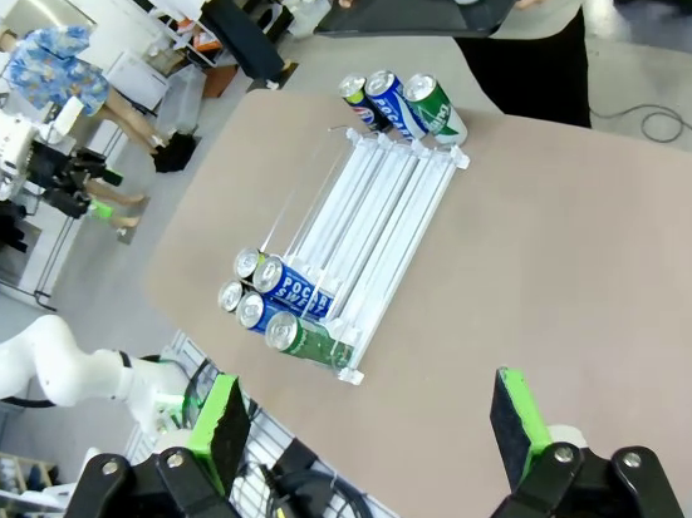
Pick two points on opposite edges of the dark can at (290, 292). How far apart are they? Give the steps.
Physical span ≈ 4.6 cm
Endpoints: (283, 302), (302, 276)
Apparent span = √((302 - 283)² + (302 - 276)²) = 32 px
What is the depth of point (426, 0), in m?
0.67
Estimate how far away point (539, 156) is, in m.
0.63
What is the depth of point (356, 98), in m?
0.73
